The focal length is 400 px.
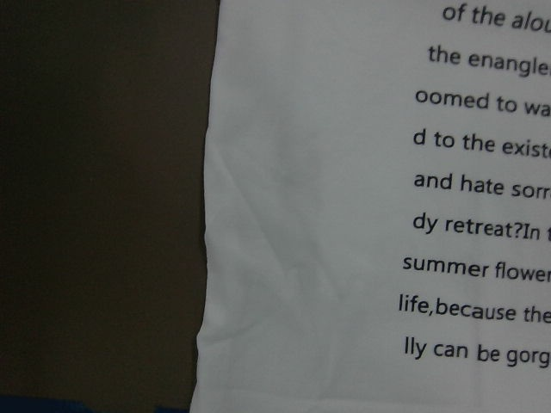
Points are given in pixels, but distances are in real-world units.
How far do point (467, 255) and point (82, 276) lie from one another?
0.652ft

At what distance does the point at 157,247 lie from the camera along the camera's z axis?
0.204 metres

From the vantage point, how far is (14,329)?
20.2 centimetres

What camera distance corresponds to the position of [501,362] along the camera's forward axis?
21.0 cm

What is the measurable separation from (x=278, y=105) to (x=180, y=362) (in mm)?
141

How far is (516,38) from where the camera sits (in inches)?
8.16

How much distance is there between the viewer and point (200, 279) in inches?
8.12

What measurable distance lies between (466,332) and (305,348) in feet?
0.278

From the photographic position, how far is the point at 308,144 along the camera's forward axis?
204mm

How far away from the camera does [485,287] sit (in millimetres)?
210

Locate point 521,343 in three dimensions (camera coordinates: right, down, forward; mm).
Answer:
(129, 71, 210)

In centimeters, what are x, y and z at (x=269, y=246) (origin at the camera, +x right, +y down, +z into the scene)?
(-0.3, 1.9, 20.6)

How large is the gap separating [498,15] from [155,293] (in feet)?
0.749

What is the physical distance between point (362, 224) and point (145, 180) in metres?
0.114

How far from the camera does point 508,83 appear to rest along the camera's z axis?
208 mm

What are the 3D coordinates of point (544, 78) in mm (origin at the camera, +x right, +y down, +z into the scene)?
(141, -68, 209)

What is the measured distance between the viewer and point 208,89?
0.663ft

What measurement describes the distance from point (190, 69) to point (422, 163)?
0.418 ft
